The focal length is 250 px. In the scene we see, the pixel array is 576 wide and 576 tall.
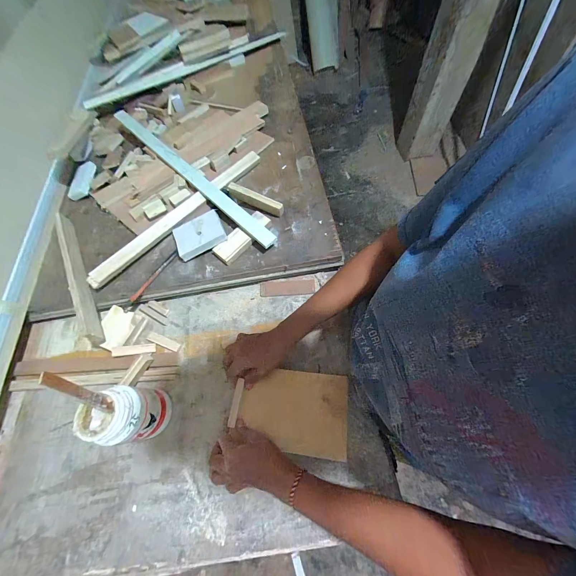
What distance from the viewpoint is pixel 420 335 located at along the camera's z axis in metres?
0.243

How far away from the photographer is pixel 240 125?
659 millimetres

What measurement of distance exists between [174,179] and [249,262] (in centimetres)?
30.3

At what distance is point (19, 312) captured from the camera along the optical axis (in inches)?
20.23

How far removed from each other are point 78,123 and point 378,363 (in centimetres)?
106.5

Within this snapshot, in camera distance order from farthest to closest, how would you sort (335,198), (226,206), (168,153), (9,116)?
(335,198) → (9,116) → (168,153) → (226,206)

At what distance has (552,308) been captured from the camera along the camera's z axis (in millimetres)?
170

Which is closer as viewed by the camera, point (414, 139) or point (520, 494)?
point (520, 494)

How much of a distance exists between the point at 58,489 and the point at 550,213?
2.383 feet

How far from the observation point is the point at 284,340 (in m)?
0.396

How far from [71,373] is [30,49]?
117.6 cm

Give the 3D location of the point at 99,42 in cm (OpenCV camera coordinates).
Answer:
(-69.4, -90.2, 93.0)

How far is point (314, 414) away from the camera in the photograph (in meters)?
0.409

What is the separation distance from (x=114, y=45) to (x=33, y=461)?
1.340 meters

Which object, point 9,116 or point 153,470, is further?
point 9,116

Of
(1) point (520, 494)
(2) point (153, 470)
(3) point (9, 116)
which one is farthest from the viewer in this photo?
(3) point (9, 116)

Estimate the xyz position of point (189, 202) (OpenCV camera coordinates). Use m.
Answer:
(-0.225, -0.196, 0.578)

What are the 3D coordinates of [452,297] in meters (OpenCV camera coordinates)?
(0.142, 0.008, 0.217)

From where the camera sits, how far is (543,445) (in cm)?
16.2

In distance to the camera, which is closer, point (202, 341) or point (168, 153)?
point (202, 341)

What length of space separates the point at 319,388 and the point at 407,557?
20.8cm

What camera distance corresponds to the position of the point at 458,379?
20.8 cm

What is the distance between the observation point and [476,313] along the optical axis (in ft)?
0.664
